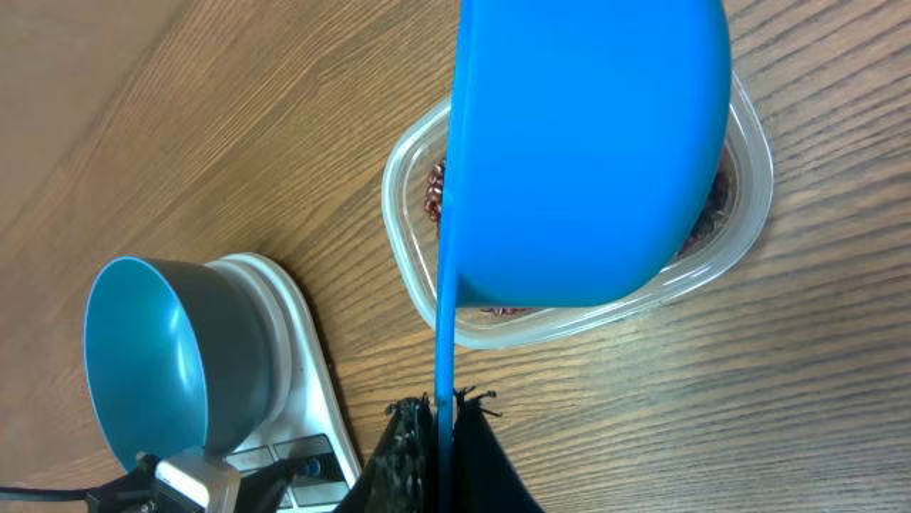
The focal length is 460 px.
Getting the TCP in line with the scale seen at (302,432) takes 117 millimetres to the left and 202 millimetres down.
The forward offset of the scale seen at (302,432) from the gripper's fingertips along the tool axis is 195 millimetres.
